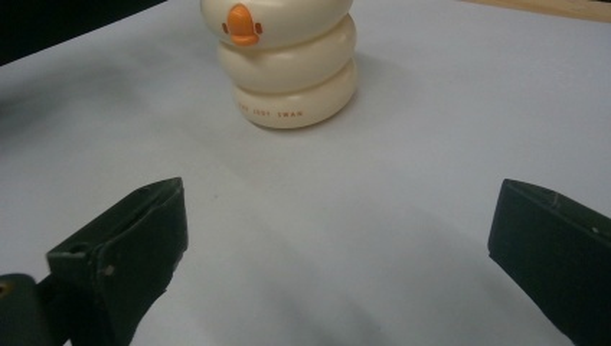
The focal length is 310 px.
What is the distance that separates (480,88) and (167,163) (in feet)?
0.815

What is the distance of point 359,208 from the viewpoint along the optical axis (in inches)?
7.28

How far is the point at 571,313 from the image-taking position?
6.6 centimetres

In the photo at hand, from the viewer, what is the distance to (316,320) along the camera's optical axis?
0.481ft

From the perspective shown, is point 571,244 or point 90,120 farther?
point 90,120

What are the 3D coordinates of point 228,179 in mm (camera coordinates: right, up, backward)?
(-53, -4, -217)

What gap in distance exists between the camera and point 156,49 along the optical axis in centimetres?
38.6

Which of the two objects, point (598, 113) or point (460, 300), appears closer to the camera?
point (460, 300)

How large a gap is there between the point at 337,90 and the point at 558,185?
145 millimetres

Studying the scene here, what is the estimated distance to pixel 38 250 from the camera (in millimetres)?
201

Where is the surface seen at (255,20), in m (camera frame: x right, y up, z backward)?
(-0.027, 0.085, -0.174)

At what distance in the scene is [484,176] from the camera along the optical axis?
0.611 feet

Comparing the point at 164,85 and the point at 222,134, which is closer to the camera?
the point at 222,134

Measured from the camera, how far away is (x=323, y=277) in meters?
0.160

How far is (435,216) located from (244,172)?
12.7 cm

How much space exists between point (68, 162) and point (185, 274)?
16.9 centimetres

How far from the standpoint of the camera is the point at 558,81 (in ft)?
0.765

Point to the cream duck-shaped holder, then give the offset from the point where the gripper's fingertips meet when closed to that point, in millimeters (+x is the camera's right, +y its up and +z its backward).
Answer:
(288, 65), offset (-19, 76, -84)
